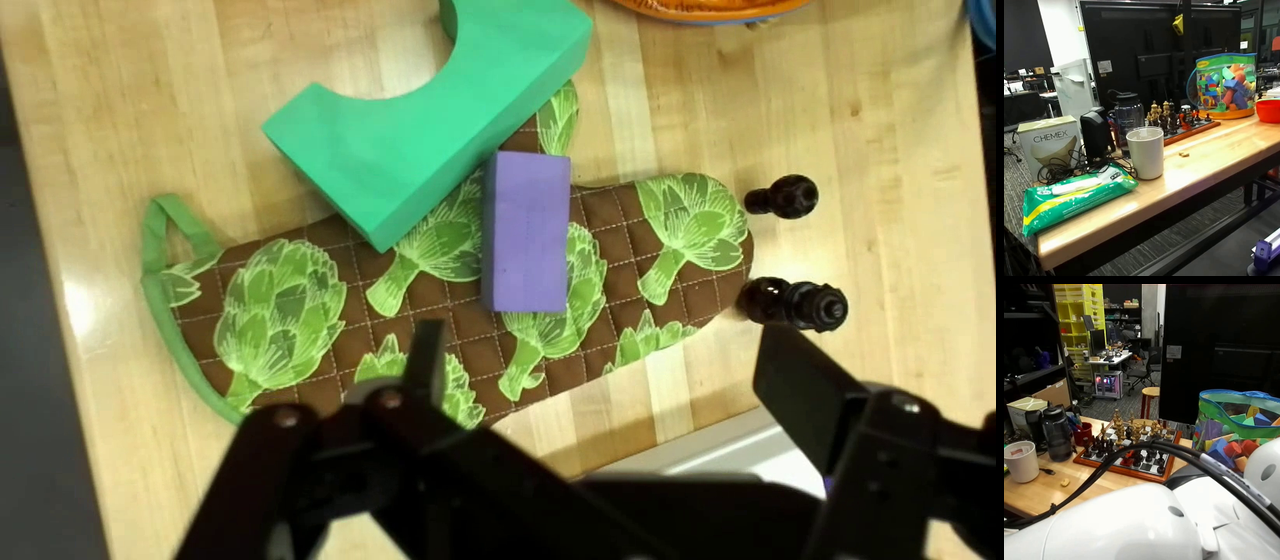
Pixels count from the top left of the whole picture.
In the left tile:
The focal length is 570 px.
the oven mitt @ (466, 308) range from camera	31.2 centimetres.
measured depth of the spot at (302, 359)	29.1 centimetres.
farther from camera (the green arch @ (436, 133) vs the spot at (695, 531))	The green arch @ (436, 133).
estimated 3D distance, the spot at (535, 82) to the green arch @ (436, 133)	5.8 centimetres.
